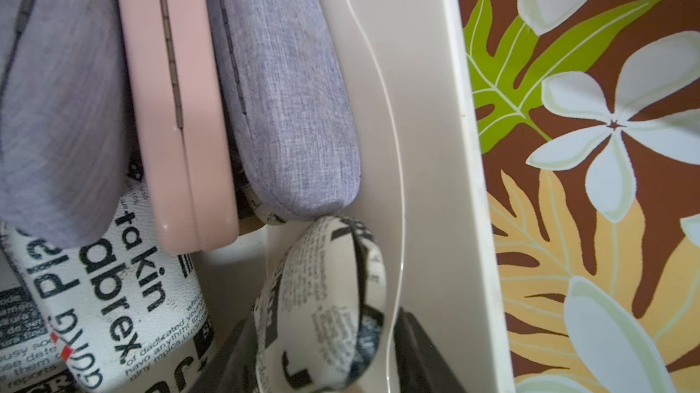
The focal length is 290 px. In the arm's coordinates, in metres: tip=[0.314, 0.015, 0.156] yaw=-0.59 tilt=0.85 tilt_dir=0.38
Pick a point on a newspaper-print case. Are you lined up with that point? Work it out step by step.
Newspaper-print case: at (319, 292)
Where the gripper would land if it went straight down: (319, 334)
Offset right in the image ~ -0.003 m
Offset up in the image ~ 0.012 m
Image right, in the arm's axes = (cos(yaw), sin(yaw)) = (cos(-0.59), sin(-0.59)) = (0.831, -0.556)
Image up, in the arm's axes = (-sin(yaw), cos(yaw)) = (0.556, 0.831)
Move = offset right * image right + offset up * image up = -0.003 * (0.831, -0.556) + 0.012 * (0.556, 0.831) = (0.004, 0.012) m
New position = tip + move = (0.314, 0.015) + (0.004, 0.012) = (0.318, 0.027) m
Length of the move = sqrt(0.004**2 + 0.012**2) = 0.013 m
Lined up (within 0.02 m)? 0.013 < 0.02, so yes
